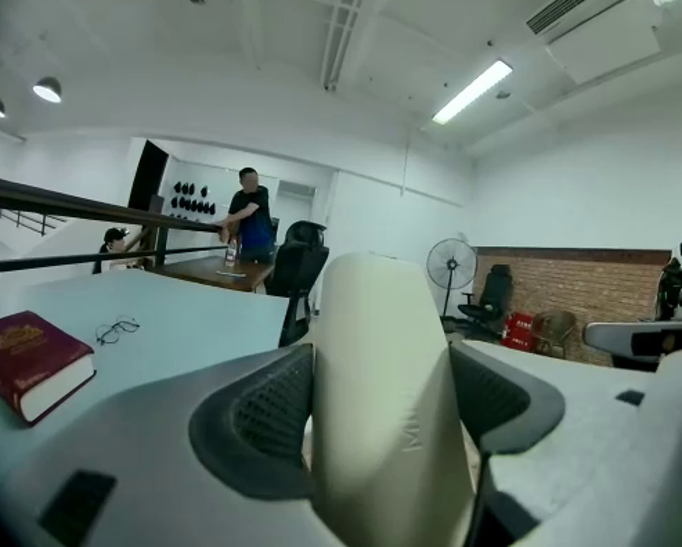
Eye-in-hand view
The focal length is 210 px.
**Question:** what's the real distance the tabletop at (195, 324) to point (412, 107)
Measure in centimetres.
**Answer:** Approx. 353.4 centimetres.

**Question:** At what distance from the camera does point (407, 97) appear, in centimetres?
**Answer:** Approx. 224.7 centimetres.

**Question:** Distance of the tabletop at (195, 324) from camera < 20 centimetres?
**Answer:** No.

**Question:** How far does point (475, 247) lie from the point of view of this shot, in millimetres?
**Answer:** Approx. 3026 millimetres.

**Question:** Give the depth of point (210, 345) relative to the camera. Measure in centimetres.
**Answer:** Approx. 45.6 centimetres.

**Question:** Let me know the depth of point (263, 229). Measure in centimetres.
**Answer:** Approx. 213.8 centimetres.

